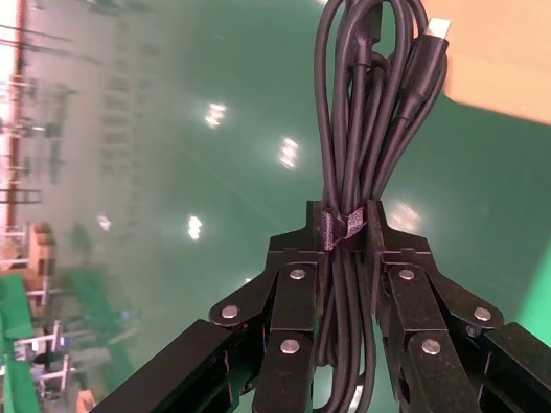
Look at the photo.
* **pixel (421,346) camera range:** 9.1 centimetres
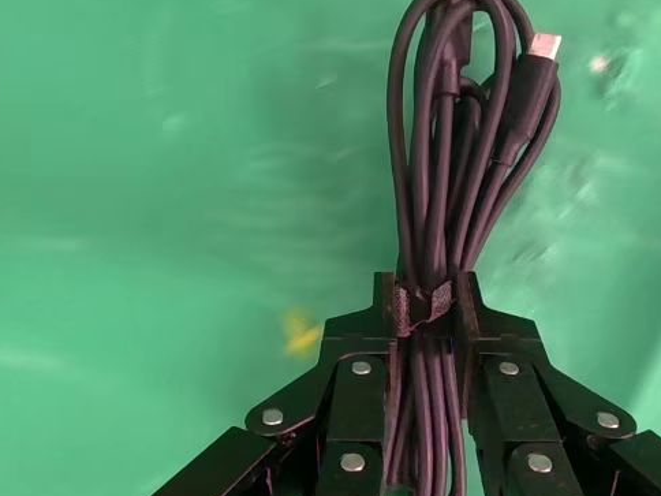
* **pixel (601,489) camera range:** 9.7 centimetres
